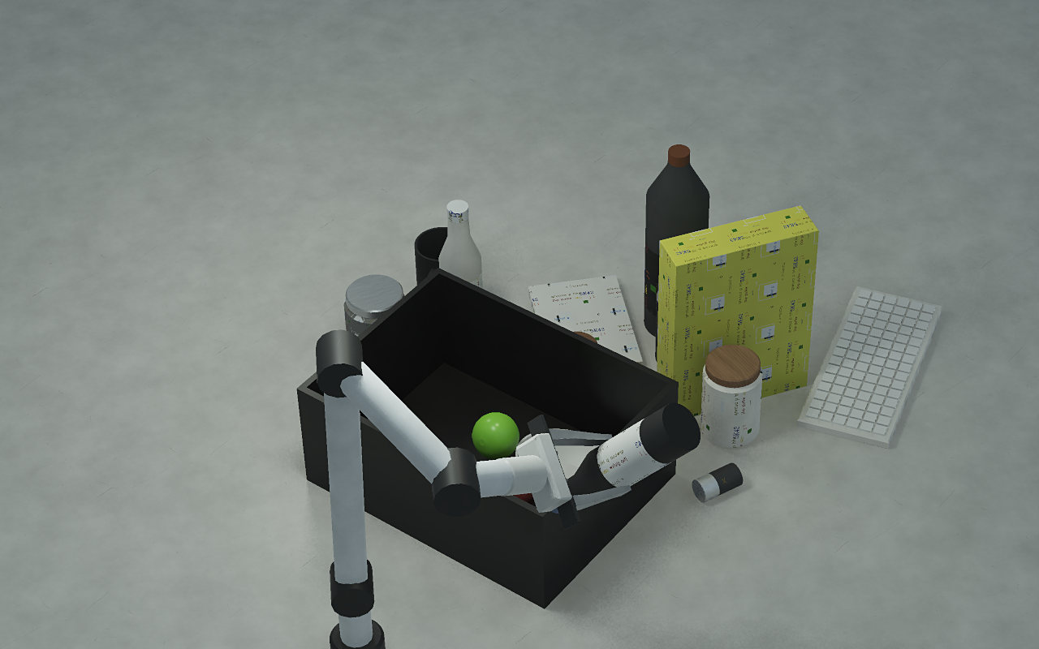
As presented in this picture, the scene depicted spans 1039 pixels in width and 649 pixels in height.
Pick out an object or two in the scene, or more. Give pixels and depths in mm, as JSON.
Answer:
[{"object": "box", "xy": [739, 299], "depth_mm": 3303}, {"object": "keyboard", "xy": [870, 367], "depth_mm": 3463}]

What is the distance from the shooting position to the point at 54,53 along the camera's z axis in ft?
13.45

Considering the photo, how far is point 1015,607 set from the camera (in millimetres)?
3146

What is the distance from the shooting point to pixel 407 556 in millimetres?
3233

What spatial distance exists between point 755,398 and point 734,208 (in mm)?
519

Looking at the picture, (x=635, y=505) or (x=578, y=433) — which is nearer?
(x=578, y=433)

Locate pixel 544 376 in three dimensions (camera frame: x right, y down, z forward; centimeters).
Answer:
(3.4, 7.1, 338.0)

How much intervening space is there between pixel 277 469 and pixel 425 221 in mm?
560

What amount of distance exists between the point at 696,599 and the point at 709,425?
0.942 ft

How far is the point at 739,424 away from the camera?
3.34 m

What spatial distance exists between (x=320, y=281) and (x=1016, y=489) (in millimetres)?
1061

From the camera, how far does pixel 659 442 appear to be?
2.84 m

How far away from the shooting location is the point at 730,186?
12.462 feet

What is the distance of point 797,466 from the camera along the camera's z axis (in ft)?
10.96

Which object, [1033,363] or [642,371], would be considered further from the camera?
[1033,363]

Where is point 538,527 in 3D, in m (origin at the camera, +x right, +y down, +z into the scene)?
(0.024, 0.253, 3.065)

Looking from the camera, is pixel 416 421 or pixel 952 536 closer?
pixel 416 421

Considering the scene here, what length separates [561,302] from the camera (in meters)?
3.58
